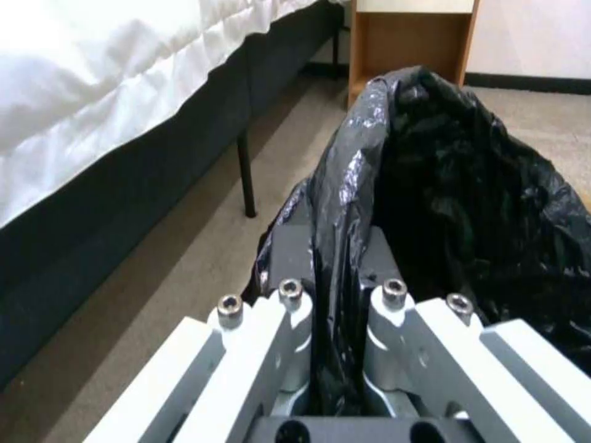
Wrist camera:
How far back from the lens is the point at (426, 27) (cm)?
About 125 cm
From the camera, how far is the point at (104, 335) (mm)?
About 540 mm
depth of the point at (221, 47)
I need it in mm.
About 403 mm
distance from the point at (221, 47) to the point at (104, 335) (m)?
About 0.43 m
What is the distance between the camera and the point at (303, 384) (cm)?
About 9 cm
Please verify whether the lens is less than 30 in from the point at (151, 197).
Yes
